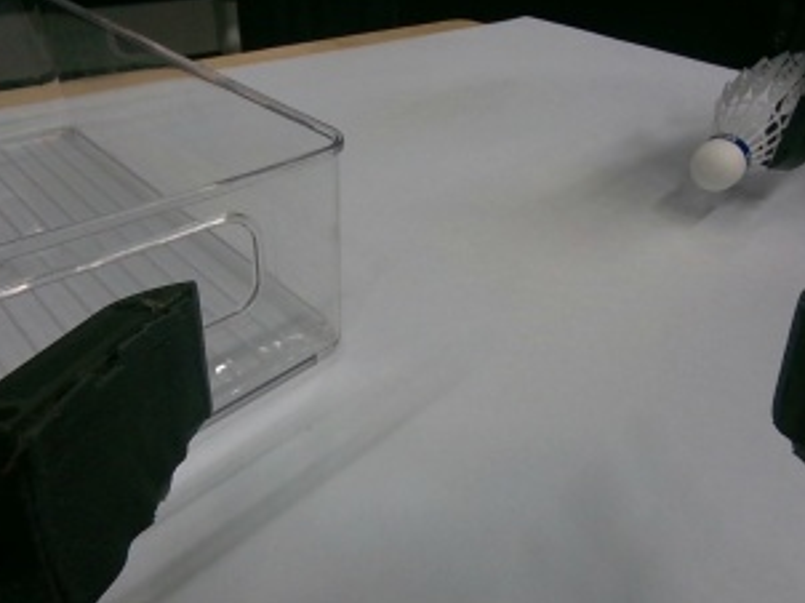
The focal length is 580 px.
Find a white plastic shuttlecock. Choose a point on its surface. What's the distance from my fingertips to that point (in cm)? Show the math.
Where the fingertips would meet: pixel (486, 324), depth ~ 11.4 cm
White plastic shuttlecock: pixel (761, 94), depth ~ 30.0 cm
Ahead = object depth - fingertip depth = 30.0 - 11.4 = 18.6 cm
Right of the fingertips ~ 15.9 cm
Down from the fingertips ~ -10.7 cm
Total distance = sqrt(ahead**2 + right**2 + down**2) = sqrt(18.6**2 + 15.9**2 + (-10.7)**2) = 26.7 cm
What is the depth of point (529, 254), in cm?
27.1
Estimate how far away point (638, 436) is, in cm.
18.9
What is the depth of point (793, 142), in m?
0.304
